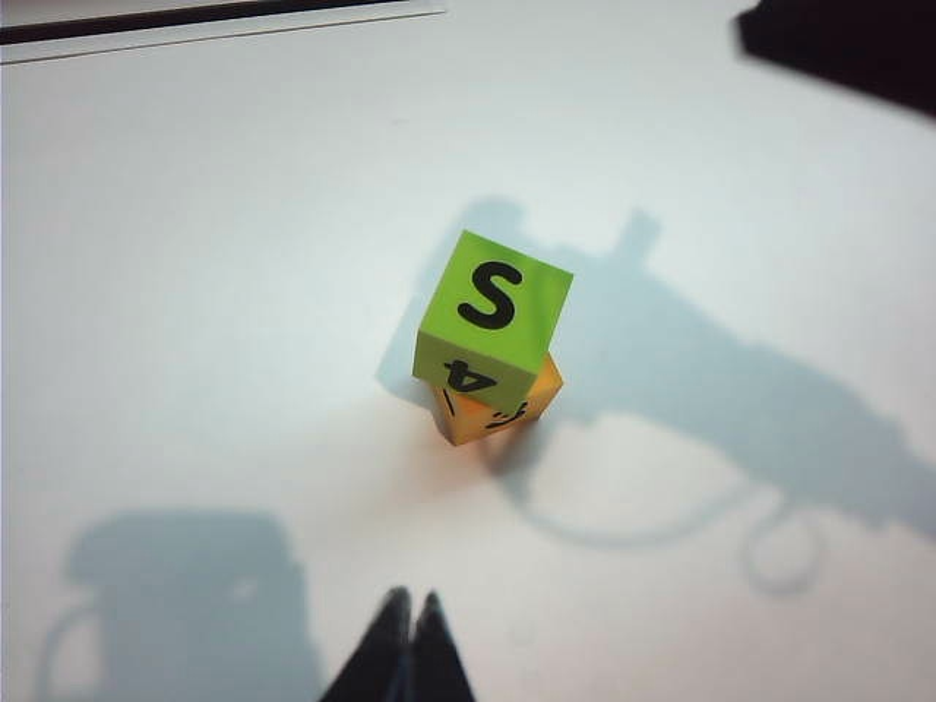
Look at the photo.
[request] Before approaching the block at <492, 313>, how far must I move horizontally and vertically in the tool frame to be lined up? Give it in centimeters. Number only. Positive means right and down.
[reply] 1.2, 3.7
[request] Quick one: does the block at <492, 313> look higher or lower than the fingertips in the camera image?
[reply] higher
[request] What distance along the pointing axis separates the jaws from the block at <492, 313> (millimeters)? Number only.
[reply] 178
